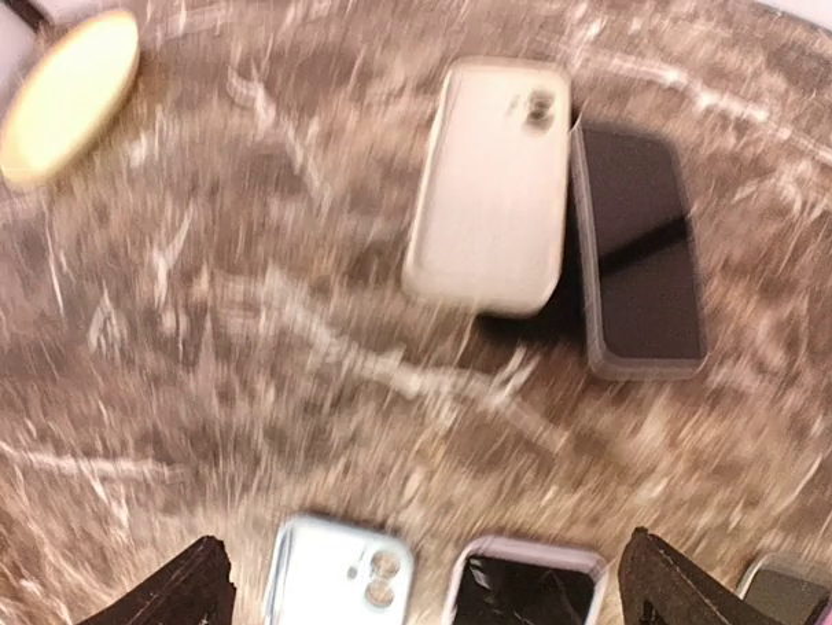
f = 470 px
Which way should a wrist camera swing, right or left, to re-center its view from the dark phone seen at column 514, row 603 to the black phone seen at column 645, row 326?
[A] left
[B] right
B
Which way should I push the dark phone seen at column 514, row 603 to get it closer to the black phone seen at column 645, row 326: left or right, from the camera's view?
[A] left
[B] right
B
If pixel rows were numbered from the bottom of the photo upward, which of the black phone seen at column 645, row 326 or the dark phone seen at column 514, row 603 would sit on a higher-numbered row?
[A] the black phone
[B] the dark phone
A
